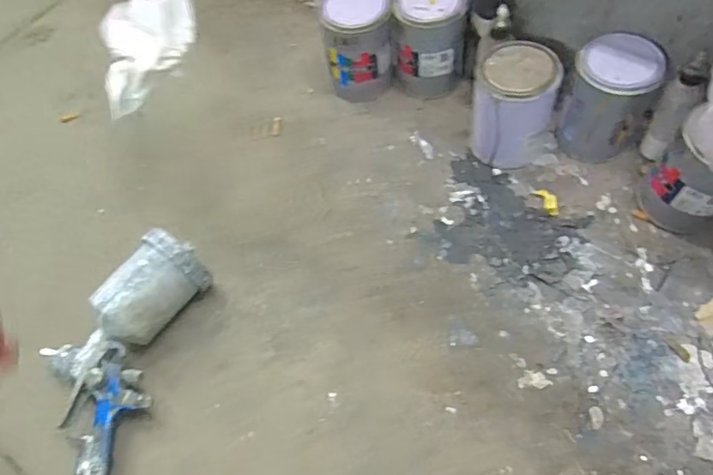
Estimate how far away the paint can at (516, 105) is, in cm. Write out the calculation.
Opposite edges: (528, 41), (493, 168)
Physical size ~ 18.5 cm
Size in pixels = sqrt((528 - 493)**2 + (168 - 41)**2) = 132 px
Focal length ~ 530 px
Depth = focal length * physical size / size in pixels = 530 * 18.5 / 132 = 74.3 cm
